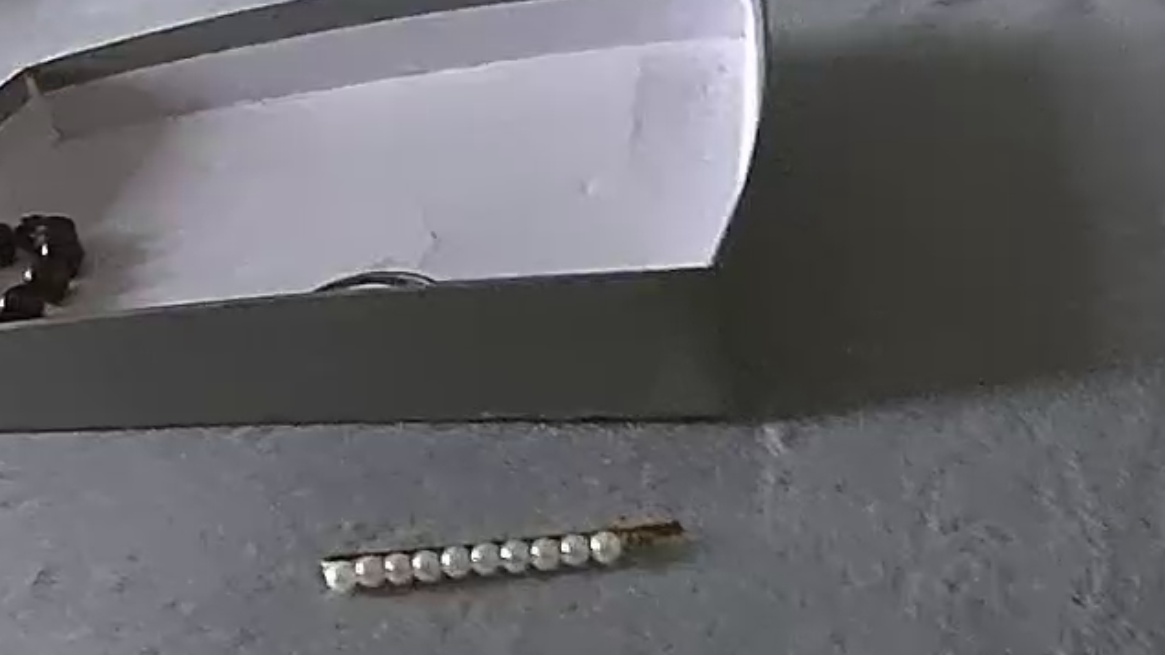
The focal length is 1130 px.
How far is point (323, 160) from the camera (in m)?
0.355
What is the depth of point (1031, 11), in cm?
34.5
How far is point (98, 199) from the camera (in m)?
0.381
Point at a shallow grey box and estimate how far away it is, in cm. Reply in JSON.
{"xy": [305, 373], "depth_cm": 24.1}
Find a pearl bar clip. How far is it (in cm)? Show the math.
Location: (488, 556)
Edges: (322, 579), (678, 540)
Size in the image = sqrt((678 - 322)^2 + (579 - 540)^2) = 358 px
Physical size: about 6.7 cm
Depth = focal length * physical size / size in the image = 1130 * 6.7 / 358 = 21.1 cm
